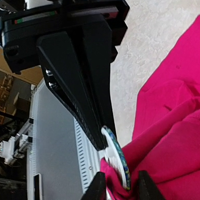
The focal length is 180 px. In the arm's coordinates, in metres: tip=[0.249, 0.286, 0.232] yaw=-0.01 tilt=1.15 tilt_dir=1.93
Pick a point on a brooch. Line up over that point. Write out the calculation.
Brooch: at (119, 161)
Going straight down, the gripper lands at: (119, 177)
Gap right in the picture ≈ 0.010 m
Gap up in the picture ≈ 0.007 m
Picture right, in the arm's axes = (cos(yaw), sin(yaw)) = (cos(-0.01), sin(-0.01)) = (1.000, -0.010)
Picture up, in the arm's axes = (-sin(yaw), cos(yaw)) = (0.010, 1.000)
Move = gap right × picture right + gap up × picture up = 0.010 × (1.000, -0.010) + 0.007 × (0.010, 1.000) = (0.010, 0.007) m
Goal = tip + move = (0.249, 0.286) + (0.010, 0.007) = (0.259, 0.293) m
Distance to move = √(0.010² + 0.007²) = 0.012 m
Lined up before moving (within 0.02 m)? 0.012 < 0.02, so yes
